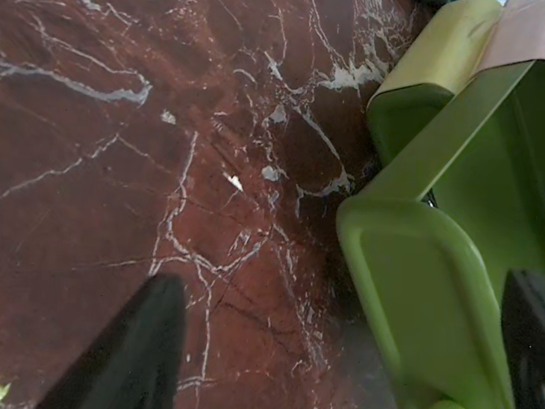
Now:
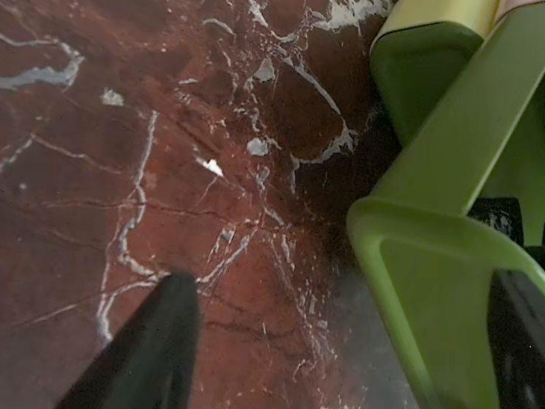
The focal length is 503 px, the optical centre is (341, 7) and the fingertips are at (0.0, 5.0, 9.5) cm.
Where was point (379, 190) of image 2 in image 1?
[360, 194]
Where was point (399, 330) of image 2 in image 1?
[375, 318]
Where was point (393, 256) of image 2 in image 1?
[369, 246]
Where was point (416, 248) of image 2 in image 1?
[385, 234]
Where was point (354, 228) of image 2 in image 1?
[342, 225]
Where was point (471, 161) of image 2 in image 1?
[431, 166]
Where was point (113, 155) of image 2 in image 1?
[166, 159]
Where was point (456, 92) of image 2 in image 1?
[426, 129]
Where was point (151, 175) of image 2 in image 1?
[191, 178]
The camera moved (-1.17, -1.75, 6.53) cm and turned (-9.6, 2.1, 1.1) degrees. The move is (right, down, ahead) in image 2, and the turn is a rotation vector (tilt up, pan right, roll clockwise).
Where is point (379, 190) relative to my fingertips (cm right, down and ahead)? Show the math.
In image 1: (360, 194)
Lens distortion: small
Without the rotation = (360, 194) rotated by (9.6, -2.1, -1.1) degrees = (344, 103)
Disparity in y = 103 - 190 = -87 px
Pixels from centre = 103 - 7 = 96 px
Depth = (focal length · move down - pixels from centre · move ahead) / disparity = (503 · (-1.75) - 96 · 6.53) / (-87) = (-880.25 - 626.88) / (-87) = -1507.13 / (-87) = 17.3 cm
Right of the camera ≈ 1.3 cm
Down from the camera ≈ 5.9 cm
From the fingertips = (right, down, depth) - fingertips = (1.3, 5.9, 17.3) - (0.0, 5.0, 9.5) = (1.3, 0.9, 7.8) cm
Between the fingers? no
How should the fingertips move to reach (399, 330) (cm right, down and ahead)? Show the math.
In image 1: (375, 318)
Lens distortion: small
Without the rotation = (375, 318) rotated by (9.6, -2.1, -1.1) degrees = (359, 211)
Disparity in y = 211 - 330 = -119 px
Pixels from centre = 211 - 7 = 204 px
Depth = (focal length · move down - pixels from centre · move ahead) / disparity = (503 · (-1.75) - 204 · 6.53) / (-119) = (-880.25 - 1332.12) / (-119) = -2212.37 / (-119) = 18.6 cm
Right of the camera ≈ 2.1 cm
Down from the camera ≈ 11.2 cm
From the fingertips = (right, down, depth) - fingertips = (2.1, 11.2, 18.6) - (0.0, 5.0, 9.5) = (2.1, 6.2, 9.1) cm
Between the fingers? no
